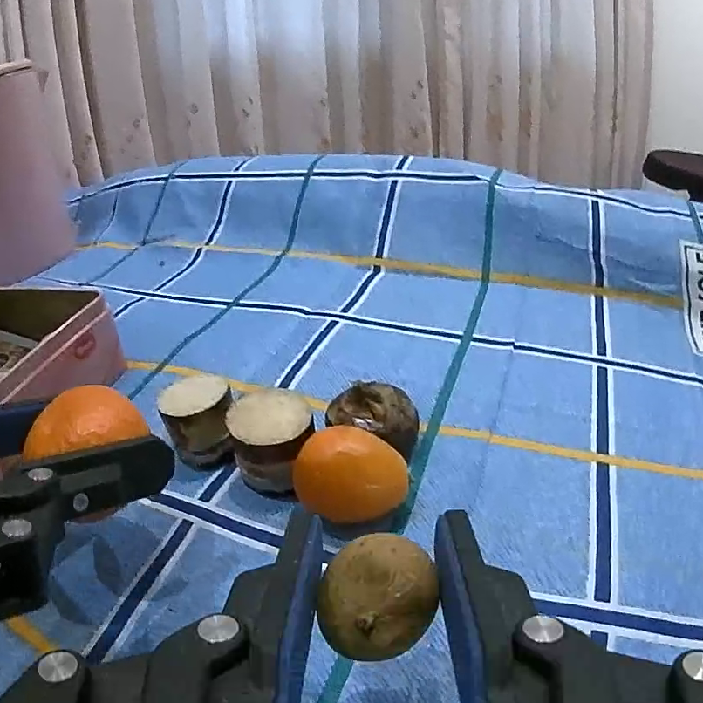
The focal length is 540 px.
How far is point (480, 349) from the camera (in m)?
0.286
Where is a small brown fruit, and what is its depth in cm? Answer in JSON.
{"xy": [378, 592], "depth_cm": 10.1}
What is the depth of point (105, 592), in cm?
16.6
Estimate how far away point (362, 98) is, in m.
1.267
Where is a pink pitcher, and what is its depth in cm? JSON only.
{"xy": [1, 182], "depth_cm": 38.4}
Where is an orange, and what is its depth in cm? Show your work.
Pixel: (350, 478)
Edges: (301, 450), (399, 504)
Size in pixels = √((399 - 301)² + (504 - 450)²) = 112 px
True size ≈ 4.0 cm
Depth = focal length · true size / size in pixels = 540 · 4.0 / 112 = 19.3 cm
